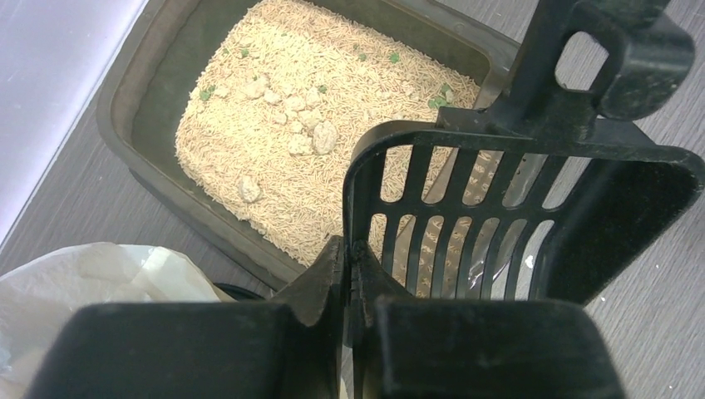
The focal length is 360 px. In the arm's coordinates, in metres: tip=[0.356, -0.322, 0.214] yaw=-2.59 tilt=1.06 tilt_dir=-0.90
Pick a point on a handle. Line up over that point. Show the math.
Handle: pixel (649, 47)
Where the gripper would land: (394, 255)
Offset right in the picture ≈ 0.082 m
Offset up in the picture ≈ 0.036 m
Picture right, in the arm's axes = (cos(yaw), sin(yaw)) = (cos(-2.59), sin(-2.59)) = (-0.852, -0.524)
Picture up, in the arm's axes = (-sin(yaw), cos(yaw)) = (0.524, -0.852)
Move = offset right × picture right + offset up × picture up = 0.082 × (-0.852, -0.524) + 0.036 × (0.524, -0.852) = (-0.051, -0.074) m
Goal = tip + move = (0.356, -0.322) + (-0.051, -0.074) = (0.305, -0.396) m
Length of the move = √((-0.051)² + (-0.074)²) = 0.090 m
Lined up already (within 0.02 m)? 0.090 ≥ 0.02, so no
